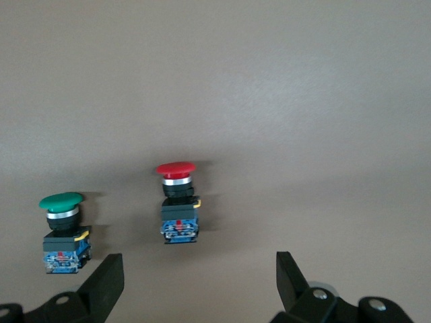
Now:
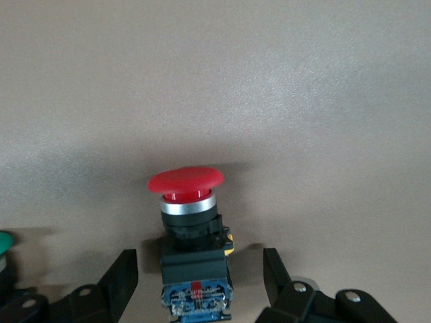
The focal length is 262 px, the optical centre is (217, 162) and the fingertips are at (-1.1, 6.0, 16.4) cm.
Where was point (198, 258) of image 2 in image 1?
[180, 208]
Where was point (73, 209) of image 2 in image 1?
[113, 183]
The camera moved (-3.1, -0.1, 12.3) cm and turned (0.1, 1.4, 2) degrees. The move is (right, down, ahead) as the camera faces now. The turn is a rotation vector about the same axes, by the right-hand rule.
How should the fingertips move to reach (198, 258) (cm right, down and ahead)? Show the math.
Match in image 1: (180, 208)
Lens distortion: small
Corrected for the turn = (180, 208) rotated by (-0.1, -1.4, -2) degrees = (175, 210)
Parallax in y = 210 - 258 = -48 px
Pixels from centre = 210 - 162 = 48 px
Depth = (focal length * move down - pixels from centre * move ahead) / parallax = (262 * (-0.1) - 48 * 12.3) / (-48) = (-26.2 - 590.4) / (-48) = -616.6 / (-48) = 12.8 cm
Right of the camera = (x - centre x) * depth / focal length = (198 - 217) * 12.8 / 262 = -0.9 cm
Down from the camera = (y - centre y) * depth / focal length = (258 - 162) * 12.8 / 262 = 4.7 cm
From the fingertips = (right, down, depth) - fingertips = (-0.9, 4.7, 12.8) - (-1.1, 6.0, 16.4) = (0.2, -1.3, -3.6) cm
Is that point where the fingertips would close? maybe
